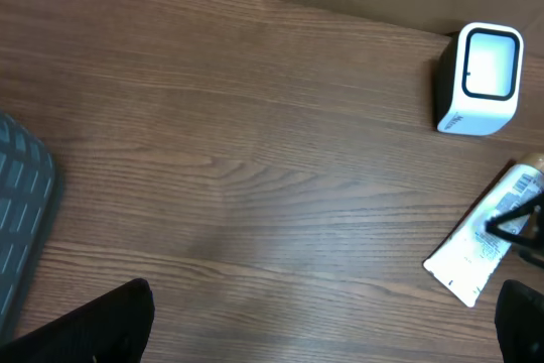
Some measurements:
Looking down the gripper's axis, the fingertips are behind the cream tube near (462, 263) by 254 mm.
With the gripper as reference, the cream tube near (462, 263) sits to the right.
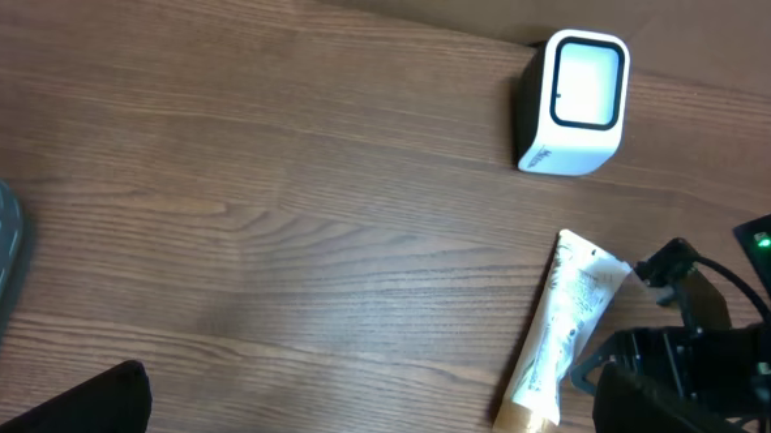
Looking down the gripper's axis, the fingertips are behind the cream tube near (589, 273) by 299 mm.
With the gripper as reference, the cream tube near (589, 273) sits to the right.
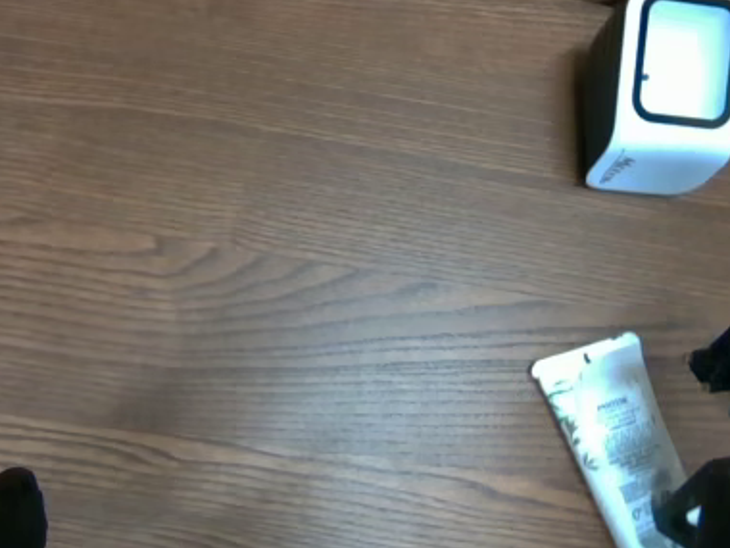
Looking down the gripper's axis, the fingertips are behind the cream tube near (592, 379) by 279 mm.
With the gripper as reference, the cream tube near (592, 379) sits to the right.
